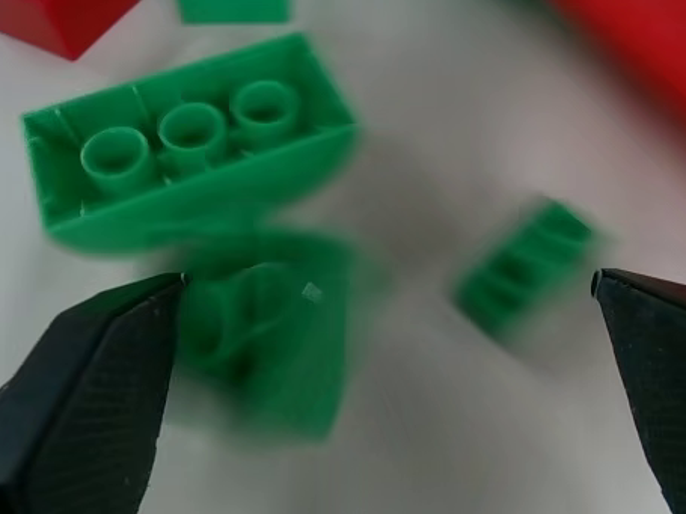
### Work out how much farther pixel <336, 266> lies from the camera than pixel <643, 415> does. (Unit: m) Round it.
Something like 0.04 m.

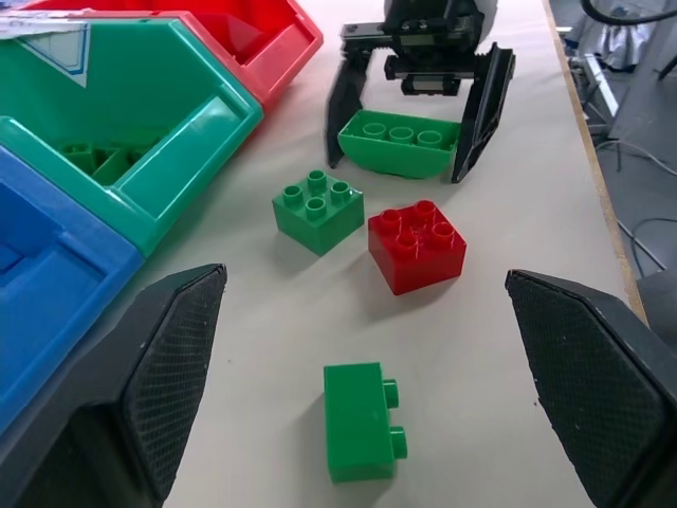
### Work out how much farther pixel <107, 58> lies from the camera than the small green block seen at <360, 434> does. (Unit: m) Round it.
Something like 0.12 m.

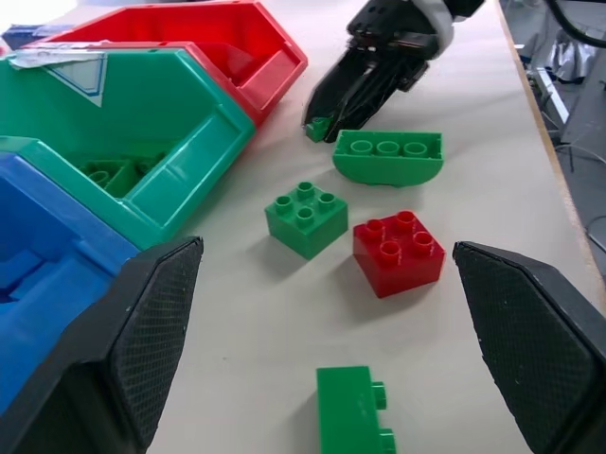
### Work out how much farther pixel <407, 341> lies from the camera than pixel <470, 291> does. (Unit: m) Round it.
Something like 0.06 m.

